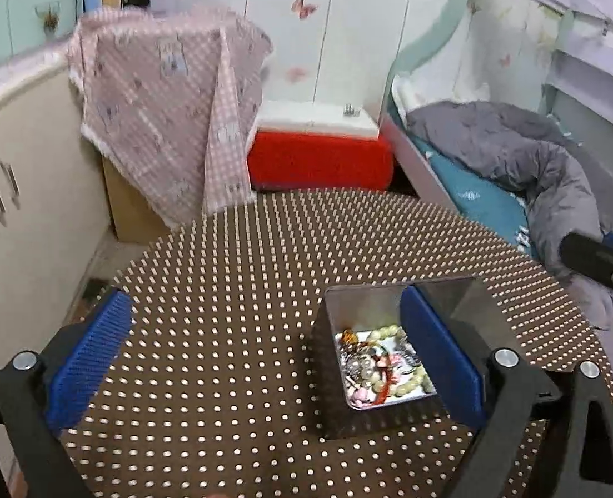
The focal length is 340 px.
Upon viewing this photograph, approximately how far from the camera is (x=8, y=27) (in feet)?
1.499

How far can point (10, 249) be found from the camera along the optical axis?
56.9 centimetres

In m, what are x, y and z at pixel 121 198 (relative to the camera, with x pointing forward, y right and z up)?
(1.095, -0.660, 0.165)

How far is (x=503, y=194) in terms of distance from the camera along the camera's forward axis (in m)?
1.118

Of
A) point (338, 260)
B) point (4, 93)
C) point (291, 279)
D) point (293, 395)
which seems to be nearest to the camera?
point (293, 395)

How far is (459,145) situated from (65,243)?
145.4 cm

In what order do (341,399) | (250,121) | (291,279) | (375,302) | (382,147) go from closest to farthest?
(341,399)
(375,302)
(291,279)
(250,121)
(382,147)

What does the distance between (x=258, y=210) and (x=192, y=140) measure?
2.195ft

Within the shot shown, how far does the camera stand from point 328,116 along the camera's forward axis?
4.960ft

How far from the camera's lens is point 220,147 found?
91.2 centimetres

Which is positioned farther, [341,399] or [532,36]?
[532,36]

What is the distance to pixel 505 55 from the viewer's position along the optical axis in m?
1.508

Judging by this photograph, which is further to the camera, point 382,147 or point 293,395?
point 382,147

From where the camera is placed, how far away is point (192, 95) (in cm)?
86.1

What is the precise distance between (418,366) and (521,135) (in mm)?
1482

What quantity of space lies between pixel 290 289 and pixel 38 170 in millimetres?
765

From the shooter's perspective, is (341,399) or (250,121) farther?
(250,121)

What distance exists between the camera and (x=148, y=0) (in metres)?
1.045

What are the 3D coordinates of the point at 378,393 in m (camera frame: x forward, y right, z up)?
(0.244, 0.057, -0.112)

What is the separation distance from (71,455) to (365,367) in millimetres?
226

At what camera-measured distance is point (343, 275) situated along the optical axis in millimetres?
344

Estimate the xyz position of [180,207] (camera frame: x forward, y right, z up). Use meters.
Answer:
(1.079, -0.414, 0.131)

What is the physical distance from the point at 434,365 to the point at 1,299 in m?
0.847
